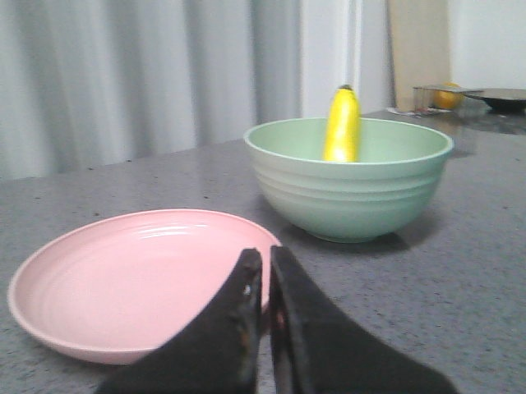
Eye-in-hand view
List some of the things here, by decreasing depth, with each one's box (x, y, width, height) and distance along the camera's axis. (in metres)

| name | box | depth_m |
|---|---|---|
| wooden cutting board | [388, 0, 62, 111] | 1.023 |
| orange fruit | [433, 82, 31, 27] | 0.985 |
| yellow banana | [323, 85, 37, 77] | 0.455 |
| pink plate | [8, 209, 271, 155] | 0.319 |
| green bowl | [244, 118, 210, 124] | 0.311 |

